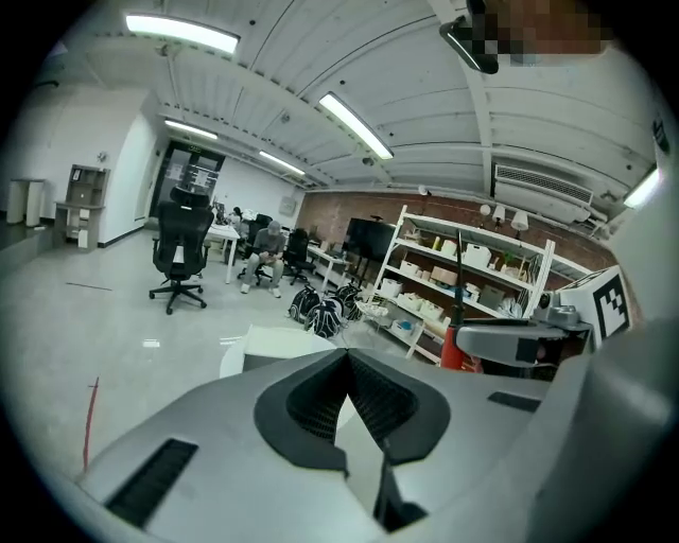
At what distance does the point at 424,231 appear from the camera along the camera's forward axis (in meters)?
2.47

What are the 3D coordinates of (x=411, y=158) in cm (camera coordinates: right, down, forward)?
(111.4, -183.9, 218.1)

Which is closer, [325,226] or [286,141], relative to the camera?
[286,141]

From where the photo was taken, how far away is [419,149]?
171.2 centimetres

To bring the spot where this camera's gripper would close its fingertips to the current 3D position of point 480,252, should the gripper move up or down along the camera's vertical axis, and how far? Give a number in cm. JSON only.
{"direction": "up", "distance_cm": 26.0}

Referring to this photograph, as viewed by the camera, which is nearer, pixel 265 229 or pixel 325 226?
pixel 265 229

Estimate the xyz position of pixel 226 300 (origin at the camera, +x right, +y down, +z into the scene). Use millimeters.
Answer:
(-1405, 357, 1686)

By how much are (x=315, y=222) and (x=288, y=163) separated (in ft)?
6.14

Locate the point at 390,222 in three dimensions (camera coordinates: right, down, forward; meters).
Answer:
(0.941, -0.958, 2.978)

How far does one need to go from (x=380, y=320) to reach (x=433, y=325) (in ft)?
2.79

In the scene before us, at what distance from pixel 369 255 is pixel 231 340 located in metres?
2.31

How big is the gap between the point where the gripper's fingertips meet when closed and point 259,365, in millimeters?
474

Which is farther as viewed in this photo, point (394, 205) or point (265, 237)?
point (394, 205)

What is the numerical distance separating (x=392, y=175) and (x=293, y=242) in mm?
2502

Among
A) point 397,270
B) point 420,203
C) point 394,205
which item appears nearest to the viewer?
point 397,270

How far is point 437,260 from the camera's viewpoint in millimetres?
2279

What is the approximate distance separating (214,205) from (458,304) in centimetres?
352.0

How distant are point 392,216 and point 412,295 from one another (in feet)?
5.53

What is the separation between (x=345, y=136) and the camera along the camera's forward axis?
205.8cm

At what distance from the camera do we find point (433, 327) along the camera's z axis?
139.1 cm

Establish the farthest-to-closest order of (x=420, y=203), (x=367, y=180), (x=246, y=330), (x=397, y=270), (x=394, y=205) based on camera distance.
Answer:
(x=367, y=180)
(x=394, y=205)
(x=420, y=203)
(x=397, y=270)
(x=246, y=330)

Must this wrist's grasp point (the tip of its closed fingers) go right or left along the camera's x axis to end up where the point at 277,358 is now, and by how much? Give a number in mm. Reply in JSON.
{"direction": "left", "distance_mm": 207}

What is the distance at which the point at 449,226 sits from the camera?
1.79 meters

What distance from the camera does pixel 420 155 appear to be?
6.610 ft

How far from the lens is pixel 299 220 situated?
5.31m

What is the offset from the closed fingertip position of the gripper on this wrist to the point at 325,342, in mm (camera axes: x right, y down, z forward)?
(-87, 271, 587)

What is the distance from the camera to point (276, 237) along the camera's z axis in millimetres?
2277
